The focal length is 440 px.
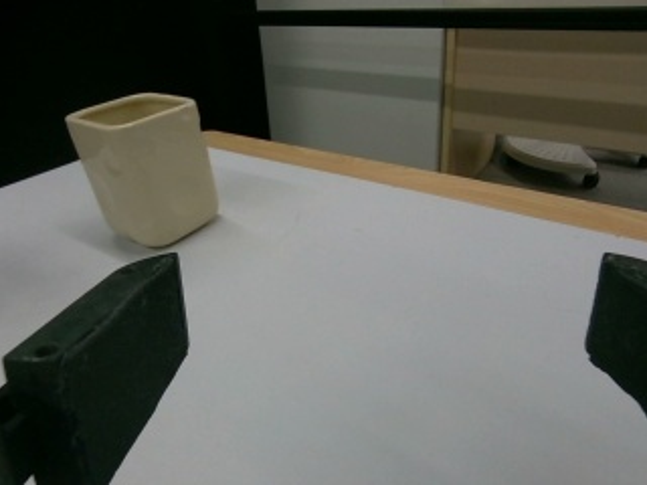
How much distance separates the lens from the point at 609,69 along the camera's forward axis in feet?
3.688

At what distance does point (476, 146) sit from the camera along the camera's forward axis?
68.47 inches

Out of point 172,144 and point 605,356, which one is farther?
point 172,144

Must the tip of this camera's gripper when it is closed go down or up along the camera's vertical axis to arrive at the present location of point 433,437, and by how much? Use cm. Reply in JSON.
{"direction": "down", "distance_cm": 8.7}

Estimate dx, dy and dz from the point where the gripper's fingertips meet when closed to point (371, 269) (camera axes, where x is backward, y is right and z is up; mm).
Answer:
(-214, 21, -14)

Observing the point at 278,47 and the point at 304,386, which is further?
the point at 278,47

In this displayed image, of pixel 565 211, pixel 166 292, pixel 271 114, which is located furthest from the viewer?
pixel 271 114

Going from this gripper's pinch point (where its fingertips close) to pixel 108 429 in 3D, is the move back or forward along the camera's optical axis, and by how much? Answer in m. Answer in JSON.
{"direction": "back", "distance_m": 0.047}

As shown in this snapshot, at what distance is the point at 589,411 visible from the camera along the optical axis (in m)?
0.209

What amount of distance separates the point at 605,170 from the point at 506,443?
197.1 centimetres

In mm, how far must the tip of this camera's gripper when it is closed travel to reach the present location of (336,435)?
134

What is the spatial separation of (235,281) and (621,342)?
27.8 centimetres

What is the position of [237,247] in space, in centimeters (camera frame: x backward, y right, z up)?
(-37.0, -7.1, -0.4)

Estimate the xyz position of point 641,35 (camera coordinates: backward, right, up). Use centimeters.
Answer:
(-104.7, 79.7, 51.9)

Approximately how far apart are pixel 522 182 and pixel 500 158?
0.858 ft

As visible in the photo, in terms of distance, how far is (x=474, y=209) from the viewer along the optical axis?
0.391 metres

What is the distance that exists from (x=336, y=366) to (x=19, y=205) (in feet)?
1.354

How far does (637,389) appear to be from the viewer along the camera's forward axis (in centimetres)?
7.5

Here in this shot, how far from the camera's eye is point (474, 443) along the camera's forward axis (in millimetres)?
201

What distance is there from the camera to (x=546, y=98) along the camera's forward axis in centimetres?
125.5

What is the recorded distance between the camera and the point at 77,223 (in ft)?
1.419

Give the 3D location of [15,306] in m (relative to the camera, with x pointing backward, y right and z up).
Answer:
(-0.326, -0.221, -0.046)

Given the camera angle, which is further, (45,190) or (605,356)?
(45,190)

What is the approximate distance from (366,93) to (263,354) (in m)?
1.423

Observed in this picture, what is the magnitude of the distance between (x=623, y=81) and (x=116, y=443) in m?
1.418

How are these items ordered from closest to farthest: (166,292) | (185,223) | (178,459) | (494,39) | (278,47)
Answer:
(166,292) < (178,459) < (185,223) < (494,39) < (278,47)

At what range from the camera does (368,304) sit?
0.294 metres
